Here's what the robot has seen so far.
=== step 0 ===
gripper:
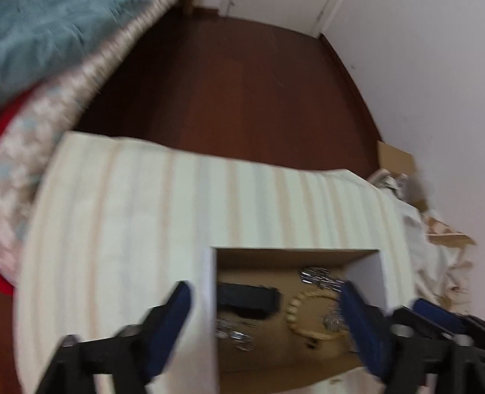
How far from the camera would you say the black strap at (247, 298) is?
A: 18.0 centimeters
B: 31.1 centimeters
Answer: A
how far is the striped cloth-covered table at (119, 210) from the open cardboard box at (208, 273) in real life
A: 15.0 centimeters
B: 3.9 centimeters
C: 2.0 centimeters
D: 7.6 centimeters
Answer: A
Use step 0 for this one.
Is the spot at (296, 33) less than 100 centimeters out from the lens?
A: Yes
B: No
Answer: B
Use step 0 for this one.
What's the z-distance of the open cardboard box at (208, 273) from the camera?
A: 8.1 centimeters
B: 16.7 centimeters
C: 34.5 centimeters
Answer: B
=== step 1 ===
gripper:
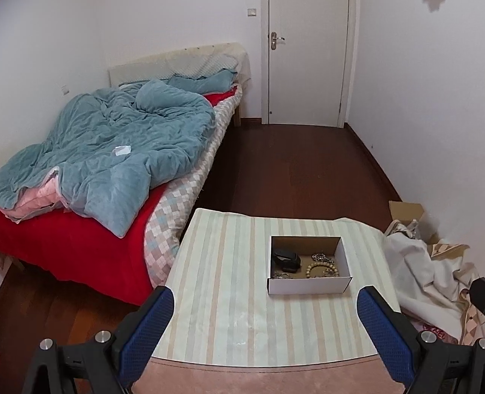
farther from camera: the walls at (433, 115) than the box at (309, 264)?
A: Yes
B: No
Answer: A
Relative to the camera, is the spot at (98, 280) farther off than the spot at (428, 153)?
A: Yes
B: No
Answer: B
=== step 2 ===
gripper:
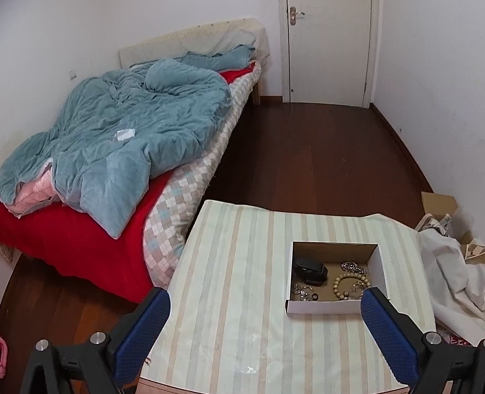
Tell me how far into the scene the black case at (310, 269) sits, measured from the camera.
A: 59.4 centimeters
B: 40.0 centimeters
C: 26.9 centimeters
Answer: B
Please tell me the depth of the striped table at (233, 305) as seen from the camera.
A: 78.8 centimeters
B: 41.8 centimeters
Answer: B
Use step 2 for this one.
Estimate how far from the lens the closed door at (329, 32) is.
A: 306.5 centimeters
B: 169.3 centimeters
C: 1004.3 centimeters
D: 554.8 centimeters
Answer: B
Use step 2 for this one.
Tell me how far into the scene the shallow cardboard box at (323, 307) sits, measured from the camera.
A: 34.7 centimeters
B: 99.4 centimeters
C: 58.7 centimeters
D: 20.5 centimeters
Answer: A
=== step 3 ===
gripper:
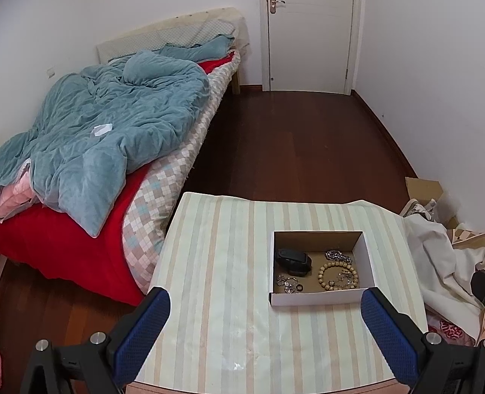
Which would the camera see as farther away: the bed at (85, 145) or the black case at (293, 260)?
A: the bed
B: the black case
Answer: A
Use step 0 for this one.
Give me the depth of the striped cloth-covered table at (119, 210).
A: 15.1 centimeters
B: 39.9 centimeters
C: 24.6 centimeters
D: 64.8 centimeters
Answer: C
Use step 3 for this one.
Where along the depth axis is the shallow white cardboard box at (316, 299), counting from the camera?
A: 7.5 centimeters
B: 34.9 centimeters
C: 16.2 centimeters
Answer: B
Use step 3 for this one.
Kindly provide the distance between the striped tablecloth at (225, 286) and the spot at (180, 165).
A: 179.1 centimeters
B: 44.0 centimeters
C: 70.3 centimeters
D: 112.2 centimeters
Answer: B
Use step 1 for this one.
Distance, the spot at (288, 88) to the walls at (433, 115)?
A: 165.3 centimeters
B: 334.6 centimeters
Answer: A
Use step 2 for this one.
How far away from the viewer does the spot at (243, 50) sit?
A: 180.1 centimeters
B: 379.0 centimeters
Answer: A
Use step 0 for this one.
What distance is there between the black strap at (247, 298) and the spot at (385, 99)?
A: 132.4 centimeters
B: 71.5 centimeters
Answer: A
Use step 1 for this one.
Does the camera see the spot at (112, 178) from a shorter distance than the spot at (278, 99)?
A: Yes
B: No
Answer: A
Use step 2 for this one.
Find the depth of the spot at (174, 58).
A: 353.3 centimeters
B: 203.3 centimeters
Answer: B
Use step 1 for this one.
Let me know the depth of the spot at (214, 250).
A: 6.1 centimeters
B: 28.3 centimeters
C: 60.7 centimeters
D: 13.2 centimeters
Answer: C
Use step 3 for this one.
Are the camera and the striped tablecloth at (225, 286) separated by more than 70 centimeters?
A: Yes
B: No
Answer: B
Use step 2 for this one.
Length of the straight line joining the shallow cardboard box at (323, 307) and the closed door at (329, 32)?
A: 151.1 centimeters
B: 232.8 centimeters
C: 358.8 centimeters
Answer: B
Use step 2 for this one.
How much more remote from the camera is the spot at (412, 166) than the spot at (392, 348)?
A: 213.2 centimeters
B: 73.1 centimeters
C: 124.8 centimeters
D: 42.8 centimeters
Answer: C
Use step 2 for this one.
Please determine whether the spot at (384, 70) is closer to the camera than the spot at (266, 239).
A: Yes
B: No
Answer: B
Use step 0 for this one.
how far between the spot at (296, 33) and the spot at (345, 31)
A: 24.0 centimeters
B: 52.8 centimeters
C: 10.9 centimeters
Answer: B
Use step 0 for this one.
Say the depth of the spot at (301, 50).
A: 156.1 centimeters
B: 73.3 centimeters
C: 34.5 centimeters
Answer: A
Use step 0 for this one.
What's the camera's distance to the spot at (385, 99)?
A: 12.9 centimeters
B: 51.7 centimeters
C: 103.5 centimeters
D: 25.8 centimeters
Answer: C
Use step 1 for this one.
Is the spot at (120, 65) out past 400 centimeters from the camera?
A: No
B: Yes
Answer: A
